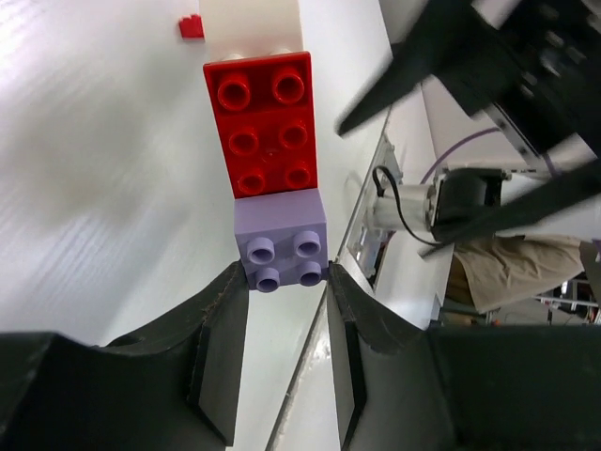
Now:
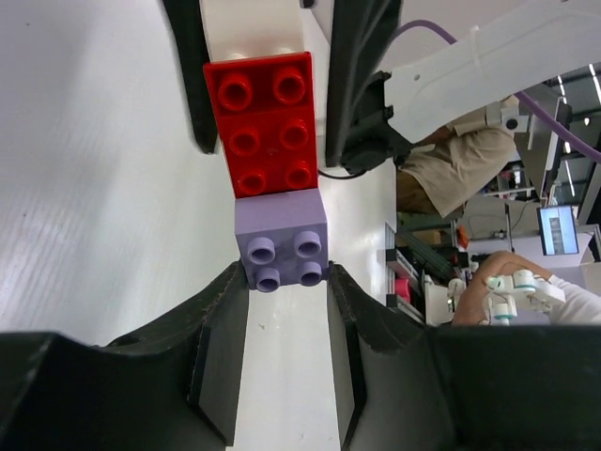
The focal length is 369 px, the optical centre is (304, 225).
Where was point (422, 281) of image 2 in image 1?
hidden
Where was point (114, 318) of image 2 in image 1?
hidden
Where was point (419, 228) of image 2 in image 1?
[452, 310]
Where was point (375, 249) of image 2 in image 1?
[420, 315]
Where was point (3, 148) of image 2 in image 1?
[216, 156]
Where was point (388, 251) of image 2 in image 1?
[432, 322]
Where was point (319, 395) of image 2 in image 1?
hidden
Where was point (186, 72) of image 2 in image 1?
moved
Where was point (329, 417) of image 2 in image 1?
out of view
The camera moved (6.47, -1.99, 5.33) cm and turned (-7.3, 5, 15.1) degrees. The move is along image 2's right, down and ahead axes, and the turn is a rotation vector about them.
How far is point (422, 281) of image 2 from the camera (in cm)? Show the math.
In image 1: hidden, so can't triangulate
Estimated depth ≈ 102.7 cm
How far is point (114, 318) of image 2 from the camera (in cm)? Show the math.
In image 1: hidden, so can't triangulate
Estimated depth ≈ 24.9 cm
